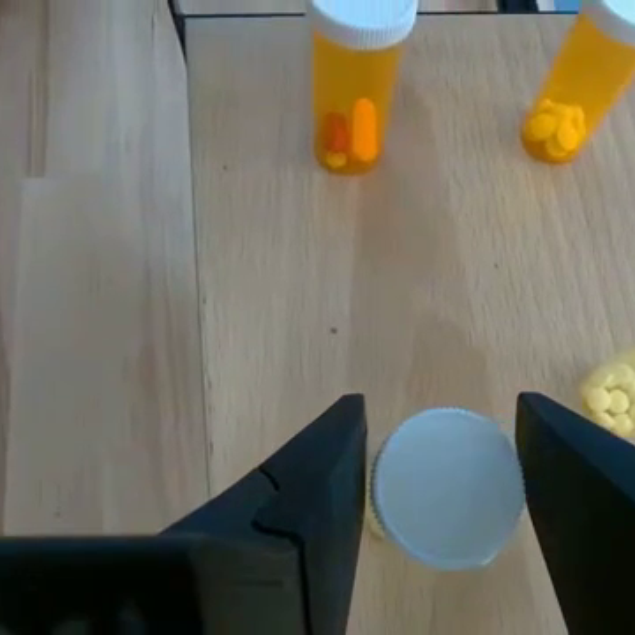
Prompt: Is the white cap @ (448, 493)'s width under 40 millimeters? (yes/no)
Response: Yes

Prompt: How far does the white cap @ (448, 493) lie from the point of view of this shot? A rough figure will do.
Response: 90 millimeters

